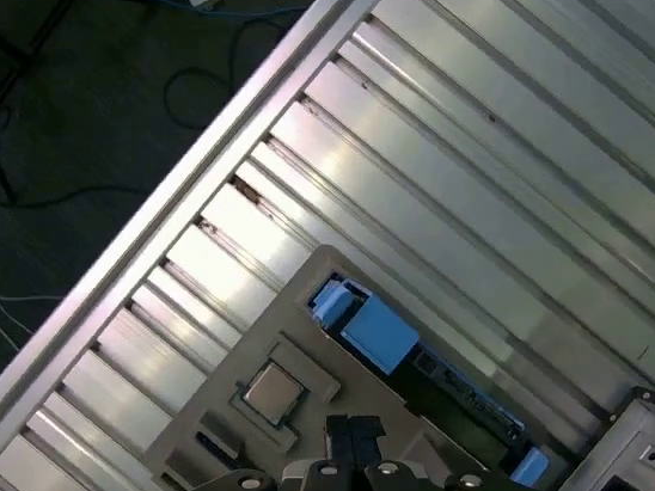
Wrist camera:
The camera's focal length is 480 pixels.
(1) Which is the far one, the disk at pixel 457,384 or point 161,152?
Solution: point 161,152
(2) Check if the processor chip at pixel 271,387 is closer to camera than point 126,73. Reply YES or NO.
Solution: YES
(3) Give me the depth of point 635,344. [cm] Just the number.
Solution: 35.5
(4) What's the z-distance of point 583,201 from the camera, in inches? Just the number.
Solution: 14.2
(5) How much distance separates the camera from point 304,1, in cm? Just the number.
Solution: 122.4
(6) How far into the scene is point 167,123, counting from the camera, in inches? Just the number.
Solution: 46.8
